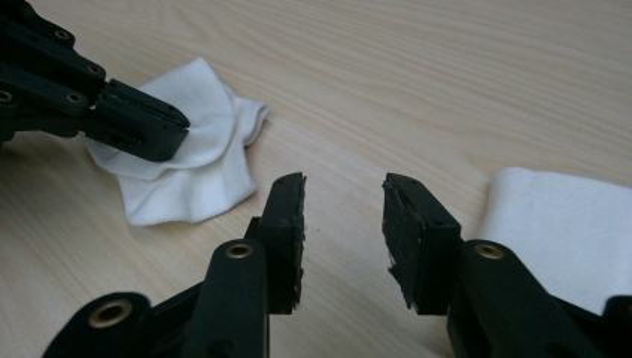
Query: Estimate the camera's range to the white sock at pixel [201, 170].
Result: around 6.7 inches
Query: Quick one: the point at [614, 166] or the point at [266, 212], which is farther out from the camera?
Result: the point at [614, 166]
Query: Am I right that the point at [300, 33] is closer to the camera than the point at [397, 264], or not?
Result: no
Query: Checking: how far is the point at [117, 132] from my camera right now?
Result: around 5.7 inches
Query: As seen in the photo, which lies farther from the camera: the point at [166, 279] or the point at [410, 230]?
Result: the point at [166, 279]
Query: distance the point at [266, 212] and the white sock at pixel [201, 170]
Result: around 4.1 inches
Query: How much distance lies between the point at [397, 264] and the point at [117, 132], point to point?
Result: around 5.2 inches
